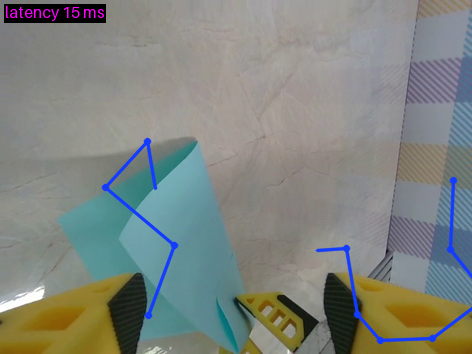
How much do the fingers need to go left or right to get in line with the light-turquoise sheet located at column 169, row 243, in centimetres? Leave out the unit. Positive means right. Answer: -4.0
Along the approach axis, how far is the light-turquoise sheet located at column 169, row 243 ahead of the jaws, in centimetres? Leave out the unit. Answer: 8.2
